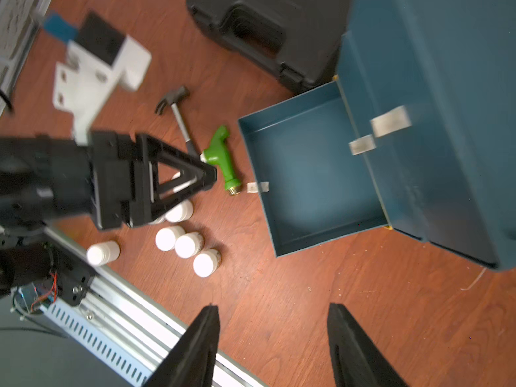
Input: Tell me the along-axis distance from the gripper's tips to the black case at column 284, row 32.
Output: 0.284 m.
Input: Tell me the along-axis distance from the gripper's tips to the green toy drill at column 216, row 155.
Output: 0.270 m.
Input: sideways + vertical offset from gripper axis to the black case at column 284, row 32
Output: Right 0.006 m; up 0.133 m.
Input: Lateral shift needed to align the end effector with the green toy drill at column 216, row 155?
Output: Left 0.097 m.
